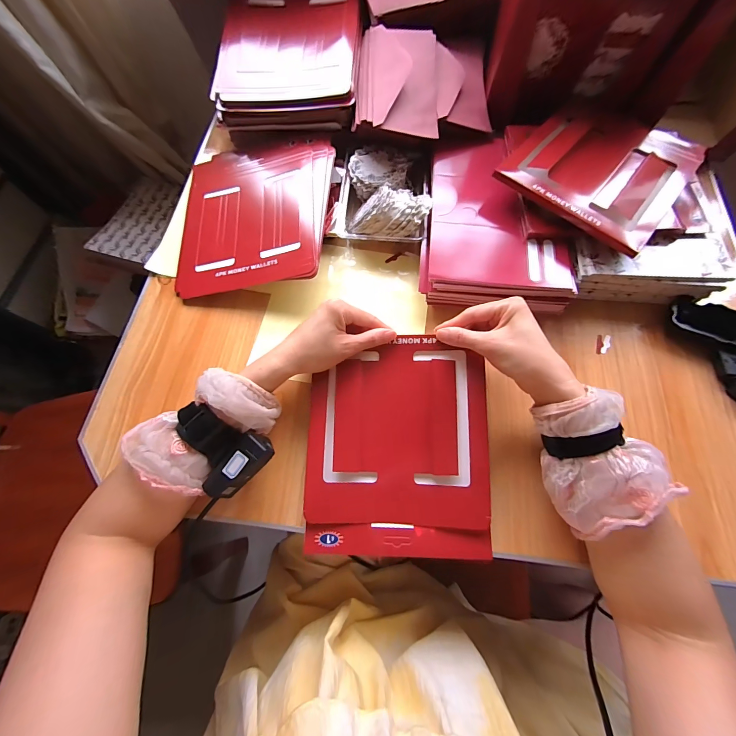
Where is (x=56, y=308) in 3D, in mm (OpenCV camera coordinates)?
(-904, -173, 930)

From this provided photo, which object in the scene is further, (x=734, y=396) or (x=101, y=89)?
(x=101, y=89)

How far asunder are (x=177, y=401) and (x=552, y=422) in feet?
1.378

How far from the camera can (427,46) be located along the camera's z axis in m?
0.465

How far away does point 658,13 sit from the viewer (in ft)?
1.267

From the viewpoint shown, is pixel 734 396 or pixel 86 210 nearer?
pixel 734 396

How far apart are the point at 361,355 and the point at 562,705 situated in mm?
540

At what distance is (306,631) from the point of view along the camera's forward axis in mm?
370

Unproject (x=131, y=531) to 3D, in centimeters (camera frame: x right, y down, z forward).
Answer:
(-21.7, 15.0, 29.3)

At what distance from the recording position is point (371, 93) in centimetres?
44.1

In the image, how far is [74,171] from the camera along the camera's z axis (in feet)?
3.042

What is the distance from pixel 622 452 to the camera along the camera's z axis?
28.8 cm

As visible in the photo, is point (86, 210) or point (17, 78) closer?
point (17, 78)

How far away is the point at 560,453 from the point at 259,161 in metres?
0.578

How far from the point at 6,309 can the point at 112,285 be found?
261mm

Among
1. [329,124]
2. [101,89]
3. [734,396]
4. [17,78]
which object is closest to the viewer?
[734,396]

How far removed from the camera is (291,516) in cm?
34.5

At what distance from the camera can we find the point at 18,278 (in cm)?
86.5

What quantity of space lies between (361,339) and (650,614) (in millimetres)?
361

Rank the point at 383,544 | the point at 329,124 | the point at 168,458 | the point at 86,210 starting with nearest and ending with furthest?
the point at 168,458 < the point at 383,544 < the point at 329,124 < the point at 86,210

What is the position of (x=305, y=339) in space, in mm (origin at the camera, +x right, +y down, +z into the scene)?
(-65, -29, 334)

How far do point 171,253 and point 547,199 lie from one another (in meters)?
0.514

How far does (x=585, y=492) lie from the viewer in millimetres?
290
